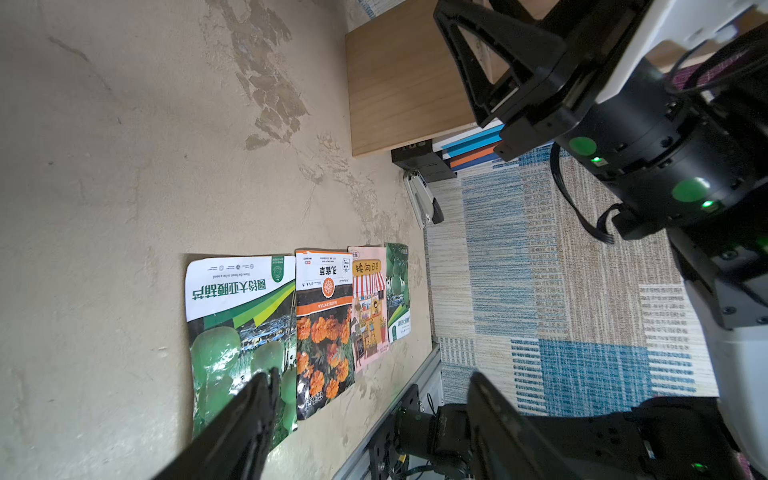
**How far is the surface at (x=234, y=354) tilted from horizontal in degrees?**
3 degrees.

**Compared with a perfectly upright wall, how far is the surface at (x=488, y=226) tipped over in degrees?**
2 degrees.

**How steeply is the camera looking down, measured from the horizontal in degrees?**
26 degrees.

